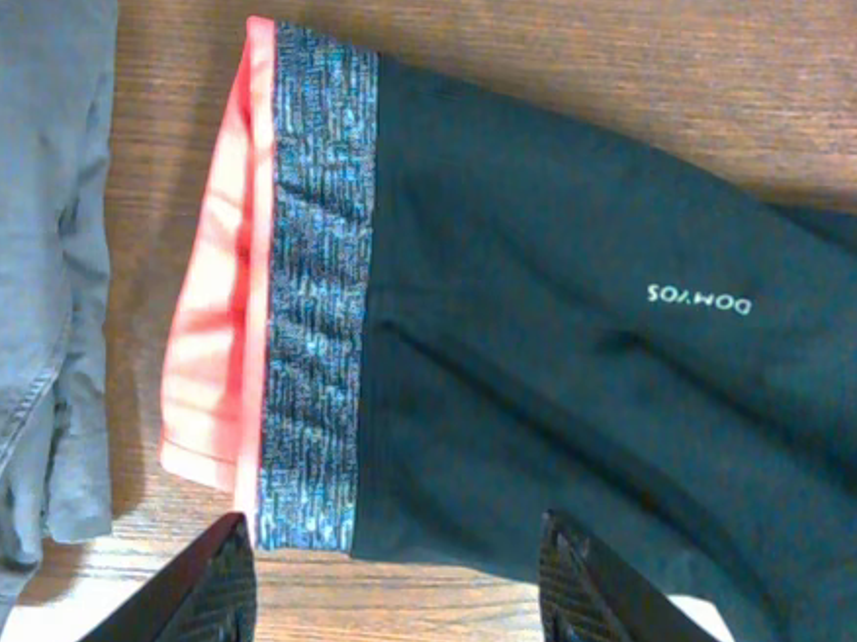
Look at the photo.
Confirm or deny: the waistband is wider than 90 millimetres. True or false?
False
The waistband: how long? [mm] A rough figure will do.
197 millimetres
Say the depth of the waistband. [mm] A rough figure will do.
246 millimetres
